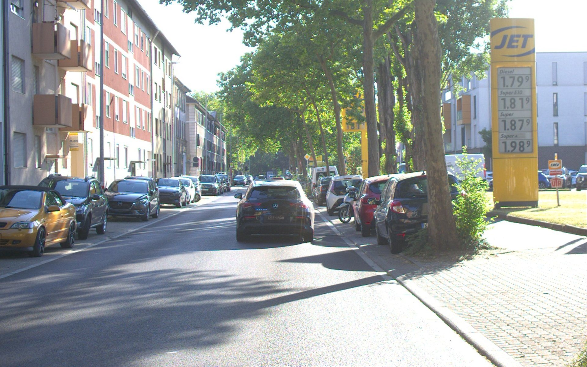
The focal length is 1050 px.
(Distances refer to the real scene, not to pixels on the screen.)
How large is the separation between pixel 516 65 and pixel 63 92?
788 inches

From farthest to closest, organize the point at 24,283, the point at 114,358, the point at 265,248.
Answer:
the point at 265,248 > the point at 24,283 > the point at 114,358

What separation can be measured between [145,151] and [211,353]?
6072cm

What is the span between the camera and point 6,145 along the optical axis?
35.2m

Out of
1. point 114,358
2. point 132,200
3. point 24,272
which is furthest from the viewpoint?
point 132,200

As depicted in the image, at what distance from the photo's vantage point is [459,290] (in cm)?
1361

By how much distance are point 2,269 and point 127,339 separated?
910 cm

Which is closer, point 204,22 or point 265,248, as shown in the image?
point 265,248

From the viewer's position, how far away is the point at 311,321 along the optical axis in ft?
35.1

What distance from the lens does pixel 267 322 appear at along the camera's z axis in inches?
425

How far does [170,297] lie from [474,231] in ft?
24.3

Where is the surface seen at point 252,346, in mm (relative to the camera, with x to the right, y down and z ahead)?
(-341, 1459, 9219)

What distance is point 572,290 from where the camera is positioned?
12.5 metres

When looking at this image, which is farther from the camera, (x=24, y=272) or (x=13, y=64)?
(x=13, y=64)

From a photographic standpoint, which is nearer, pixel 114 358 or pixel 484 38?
pixel 114 358

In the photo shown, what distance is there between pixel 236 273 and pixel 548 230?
33.8 feet

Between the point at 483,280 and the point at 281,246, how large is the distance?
8.61 meters

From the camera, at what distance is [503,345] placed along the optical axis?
9.30 meters

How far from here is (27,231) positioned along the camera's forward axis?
2028 cm

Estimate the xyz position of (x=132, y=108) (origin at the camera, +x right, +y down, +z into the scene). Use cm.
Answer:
(-961, -430, 6328)

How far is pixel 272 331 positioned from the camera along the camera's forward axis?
10.1 meters

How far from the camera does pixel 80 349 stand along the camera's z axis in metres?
9.14

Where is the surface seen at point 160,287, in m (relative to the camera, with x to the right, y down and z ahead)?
(-1.78, 1.45, 14.25)
